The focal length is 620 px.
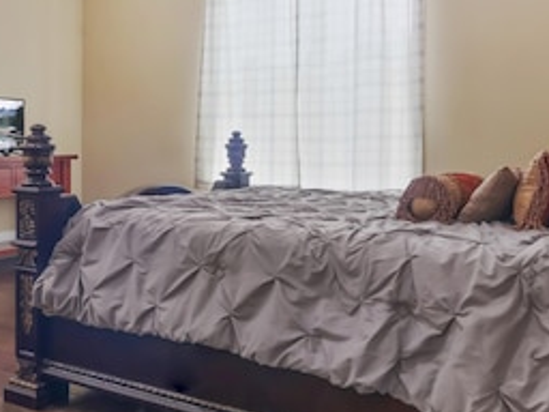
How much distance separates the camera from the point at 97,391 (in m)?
2.43

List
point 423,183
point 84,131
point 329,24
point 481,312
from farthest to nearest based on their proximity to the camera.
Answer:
point 84,131 → point 329,24 → point 423,183 → point 481,312

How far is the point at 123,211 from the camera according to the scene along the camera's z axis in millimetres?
2262

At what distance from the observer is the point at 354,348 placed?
176cm

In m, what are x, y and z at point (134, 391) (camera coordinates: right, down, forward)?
(-0.50, 0.64, 2.17)

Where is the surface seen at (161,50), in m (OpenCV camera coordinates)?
(-1.01, -1.38, 5.26)

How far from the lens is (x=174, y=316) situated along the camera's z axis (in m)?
2.02

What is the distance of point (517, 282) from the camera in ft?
5.29

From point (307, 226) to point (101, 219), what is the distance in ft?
2.56

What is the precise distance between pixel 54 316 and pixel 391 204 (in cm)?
153

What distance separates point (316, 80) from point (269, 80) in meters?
0.41

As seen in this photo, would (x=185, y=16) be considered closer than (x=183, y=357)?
No

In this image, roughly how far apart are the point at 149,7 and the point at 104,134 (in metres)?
1.24

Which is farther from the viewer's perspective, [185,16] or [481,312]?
[185,16]

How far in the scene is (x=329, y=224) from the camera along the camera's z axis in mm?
2072

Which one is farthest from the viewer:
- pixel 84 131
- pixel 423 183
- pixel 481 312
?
pixel 84 131

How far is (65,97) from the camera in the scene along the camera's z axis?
5513 millimetres

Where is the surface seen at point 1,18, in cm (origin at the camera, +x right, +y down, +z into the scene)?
(-229, -157, 481)

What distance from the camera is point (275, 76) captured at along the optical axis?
4757 mm

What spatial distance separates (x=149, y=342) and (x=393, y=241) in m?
0.91

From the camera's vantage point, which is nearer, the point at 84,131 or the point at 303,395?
the point at 303,395

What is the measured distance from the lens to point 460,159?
417cm

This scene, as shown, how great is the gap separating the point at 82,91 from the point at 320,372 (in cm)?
461
